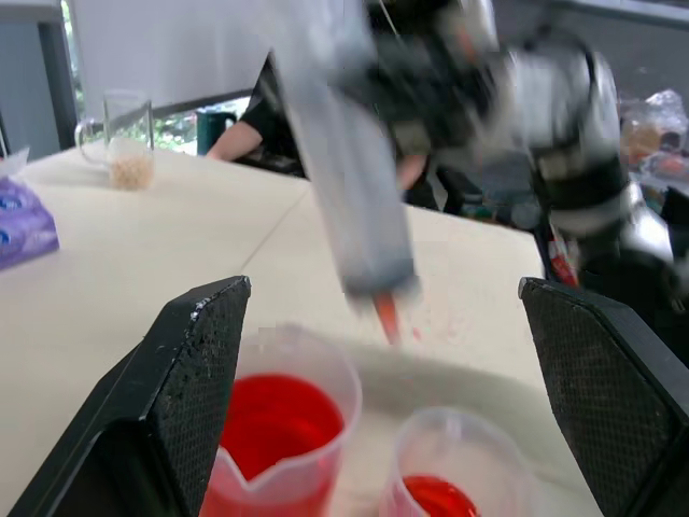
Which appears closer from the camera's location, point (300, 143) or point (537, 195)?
point (300, 143)

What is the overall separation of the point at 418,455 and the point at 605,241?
202mm

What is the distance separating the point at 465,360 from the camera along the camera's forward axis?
40.5 cm

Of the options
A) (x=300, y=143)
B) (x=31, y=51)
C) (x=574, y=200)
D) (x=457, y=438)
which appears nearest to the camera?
(x=300, y=143)

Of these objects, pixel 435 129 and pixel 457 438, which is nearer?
pixel 435 129

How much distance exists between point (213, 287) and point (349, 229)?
0.324 feet

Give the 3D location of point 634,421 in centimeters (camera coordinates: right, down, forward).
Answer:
(4.4, 2.4, 6.3)

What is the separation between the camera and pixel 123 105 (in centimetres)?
55.1

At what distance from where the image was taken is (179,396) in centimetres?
6.4

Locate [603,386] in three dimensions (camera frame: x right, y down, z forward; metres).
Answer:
(0.043, 0.021, 0.070)

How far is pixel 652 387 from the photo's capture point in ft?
0.196

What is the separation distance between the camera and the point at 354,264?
18.8 cm

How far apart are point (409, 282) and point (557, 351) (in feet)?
0.360

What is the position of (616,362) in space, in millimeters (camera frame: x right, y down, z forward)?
(43, 16, 67)

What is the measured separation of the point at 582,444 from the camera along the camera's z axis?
7.7cm

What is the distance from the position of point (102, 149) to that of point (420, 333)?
1.561 ft

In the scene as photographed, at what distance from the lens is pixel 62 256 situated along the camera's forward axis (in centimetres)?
42.7

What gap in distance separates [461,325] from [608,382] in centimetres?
39.3

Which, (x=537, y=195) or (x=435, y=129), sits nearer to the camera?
(x=435, y=129)

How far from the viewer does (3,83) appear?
812mm

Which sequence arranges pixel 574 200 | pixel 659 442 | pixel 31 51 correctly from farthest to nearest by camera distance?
pixel 31 51, pixel 574 200, pixel 659 442

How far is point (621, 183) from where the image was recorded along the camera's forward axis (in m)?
0.291
